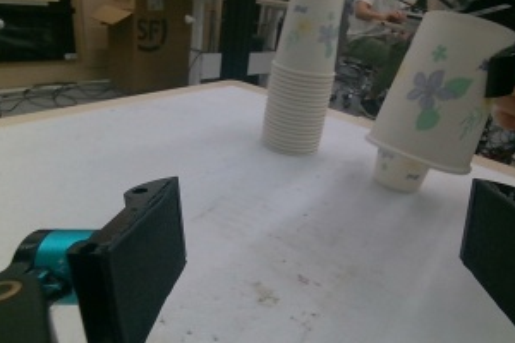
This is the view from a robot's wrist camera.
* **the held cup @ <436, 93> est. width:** 2.1 inches
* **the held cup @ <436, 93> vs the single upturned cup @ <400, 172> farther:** The single upturned cup
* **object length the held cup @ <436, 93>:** 3.2 inches
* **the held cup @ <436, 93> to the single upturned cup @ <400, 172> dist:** 7.3 inches
